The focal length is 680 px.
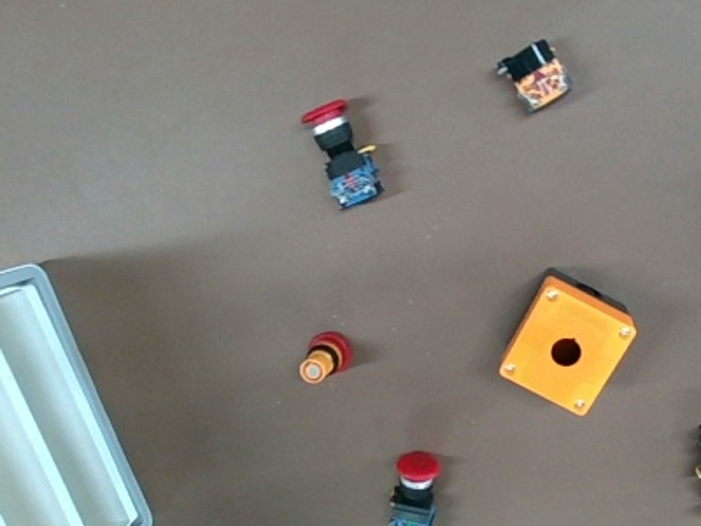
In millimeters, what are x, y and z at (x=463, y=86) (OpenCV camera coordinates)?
(86, -132, 519)

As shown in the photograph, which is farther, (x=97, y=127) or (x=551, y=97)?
(x=97, y=127)

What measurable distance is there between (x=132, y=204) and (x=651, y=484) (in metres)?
0.51

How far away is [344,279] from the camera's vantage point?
0.58 metres

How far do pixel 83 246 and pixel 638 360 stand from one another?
497 mm

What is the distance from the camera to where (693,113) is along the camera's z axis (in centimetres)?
47.6

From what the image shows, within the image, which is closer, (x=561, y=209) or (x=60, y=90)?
(x=561, y=209)

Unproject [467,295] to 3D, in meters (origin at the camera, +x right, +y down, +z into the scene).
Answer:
(0.096, 0.027, 0.552)

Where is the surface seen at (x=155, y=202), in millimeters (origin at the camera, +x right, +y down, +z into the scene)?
(-167, -51, 616)

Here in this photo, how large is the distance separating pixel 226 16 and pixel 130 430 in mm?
393

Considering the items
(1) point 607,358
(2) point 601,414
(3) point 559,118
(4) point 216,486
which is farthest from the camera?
(4) point 216,486

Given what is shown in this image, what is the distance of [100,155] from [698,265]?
503 millimetres

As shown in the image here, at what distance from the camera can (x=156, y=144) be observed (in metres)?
0.60

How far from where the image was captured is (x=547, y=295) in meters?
0.47

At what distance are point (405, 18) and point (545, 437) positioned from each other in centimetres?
35.5

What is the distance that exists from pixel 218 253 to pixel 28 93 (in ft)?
0.69

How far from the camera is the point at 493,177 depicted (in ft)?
1.73

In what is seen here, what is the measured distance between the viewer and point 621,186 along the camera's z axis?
500 mm

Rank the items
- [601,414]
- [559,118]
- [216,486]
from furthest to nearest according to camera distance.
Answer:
[216,486], [601,414], [559,118]

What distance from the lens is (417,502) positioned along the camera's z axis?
579 mm

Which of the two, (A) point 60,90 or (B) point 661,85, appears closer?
(B) point 661,85

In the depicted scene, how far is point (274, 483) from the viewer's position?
645 mm

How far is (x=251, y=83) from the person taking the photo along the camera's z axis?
1.861 feet
